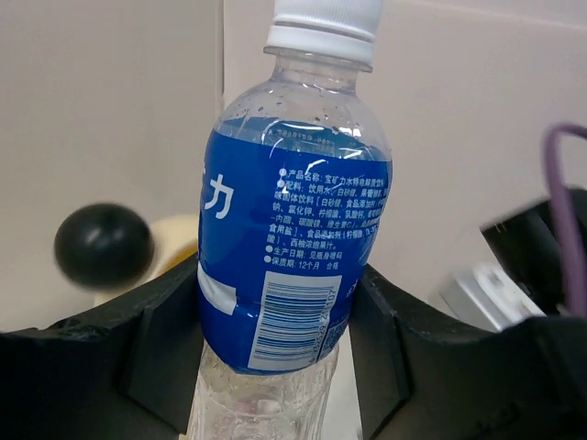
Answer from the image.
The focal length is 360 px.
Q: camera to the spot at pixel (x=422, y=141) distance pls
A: ~513 mm
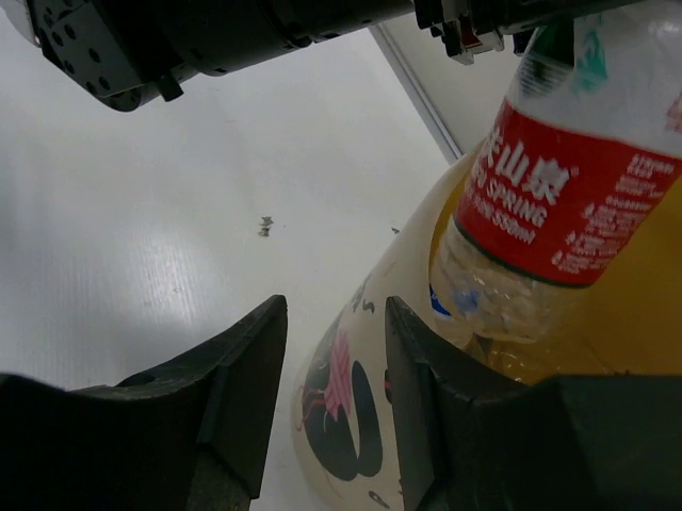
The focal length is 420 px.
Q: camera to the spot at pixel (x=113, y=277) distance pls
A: ~403 mm
